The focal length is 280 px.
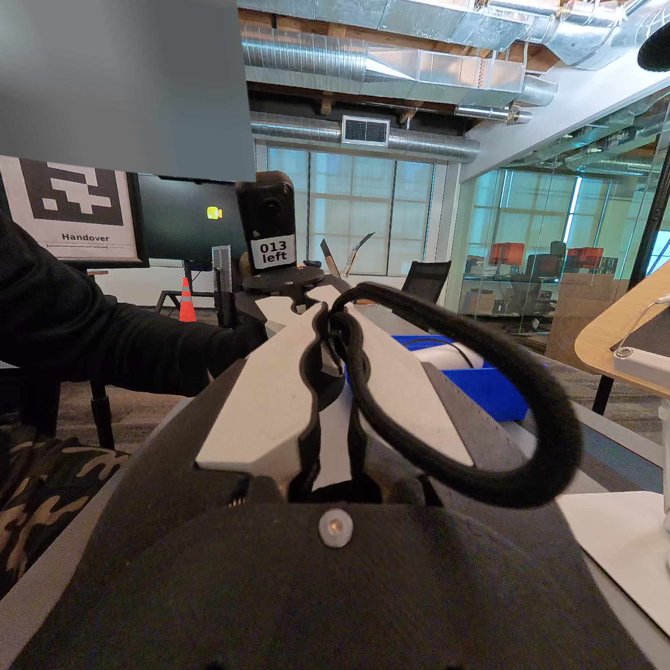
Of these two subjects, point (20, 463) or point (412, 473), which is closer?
point (412, 473)

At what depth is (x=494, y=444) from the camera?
0.068 metres

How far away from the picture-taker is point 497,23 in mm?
2212

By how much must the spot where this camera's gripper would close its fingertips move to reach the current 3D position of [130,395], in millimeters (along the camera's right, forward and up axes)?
(-1420, 1798, -432)

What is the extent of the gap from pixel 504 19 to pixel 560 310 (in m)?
2.612

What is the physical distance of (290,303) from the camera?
0.206 meters

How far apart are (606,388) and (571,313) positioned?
6.120 ft

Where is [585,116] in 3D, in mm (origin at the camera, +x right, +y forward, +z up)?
(2449, 2745, 2139)

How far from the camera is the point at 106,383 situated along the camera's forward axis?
35.7cm

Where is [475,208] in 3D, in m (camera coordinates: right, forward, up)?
(2.499, 4.990, 2.239)

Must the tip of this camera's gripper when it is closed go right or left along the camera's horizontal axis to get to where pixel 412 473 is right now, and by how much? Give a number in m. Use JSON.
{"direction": "right", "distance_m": 0.017}

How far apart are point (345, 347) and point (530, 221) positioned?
20.419 feet

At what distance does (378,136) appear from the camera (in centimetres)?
405.4

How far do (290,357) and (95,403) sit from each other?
0.812 m

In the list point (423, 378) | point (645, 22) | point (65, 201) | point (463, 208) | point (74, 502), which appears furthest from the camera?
point (463, 208)

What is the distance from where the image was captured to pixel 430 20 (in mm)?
2217

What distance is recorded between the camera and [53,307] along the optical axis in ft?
1.022

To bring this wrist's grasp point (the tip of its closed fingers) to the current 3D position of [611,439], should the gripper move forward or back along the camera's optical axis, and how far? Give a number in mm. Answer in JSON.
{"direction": "forward", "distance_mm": 285}

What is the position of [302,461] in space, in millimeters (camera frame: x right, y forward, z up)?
(-8, 72, -32)

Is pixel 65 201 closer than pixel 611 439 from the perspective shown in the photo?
No

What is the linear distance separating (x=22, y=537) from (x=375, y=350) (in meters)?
0.399

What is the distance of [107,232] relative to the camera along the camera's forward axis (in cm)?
62.5

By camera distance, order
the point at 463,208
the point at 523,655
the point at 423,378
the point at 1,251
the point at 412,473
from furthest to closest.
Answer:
the point at 463,208 > the point at 1,251 > the point at 423,378 > the point at 412,473 > the point at 523,655

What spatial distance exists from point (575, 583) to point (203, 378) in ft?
1.106

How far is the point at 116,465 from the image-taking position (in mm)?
368

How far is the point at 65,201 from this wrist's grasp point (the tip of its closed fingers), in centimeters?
71.5
